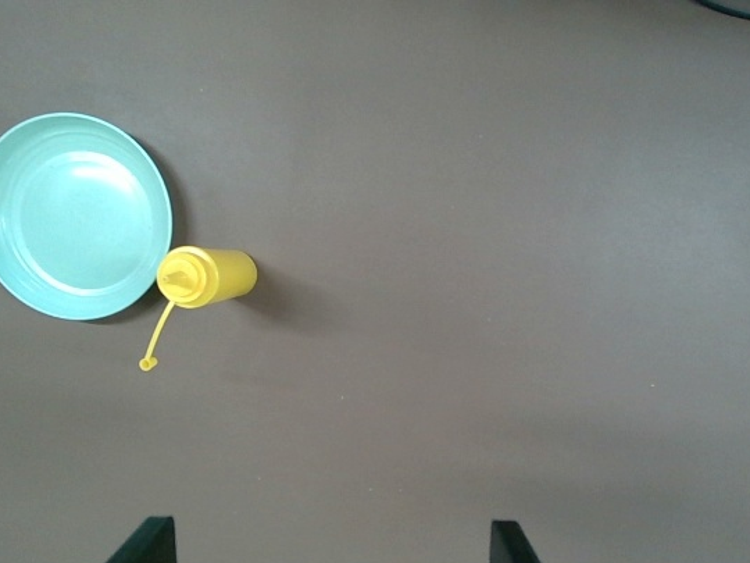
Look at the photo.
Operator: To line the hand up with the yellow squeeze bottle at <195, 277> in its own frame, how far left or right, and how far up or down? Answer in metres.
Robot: 0.121 m left, 0.076 m up
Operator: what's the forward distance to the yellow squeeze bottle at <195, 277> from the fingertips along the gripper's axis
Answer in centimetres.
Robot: 25.3 cm
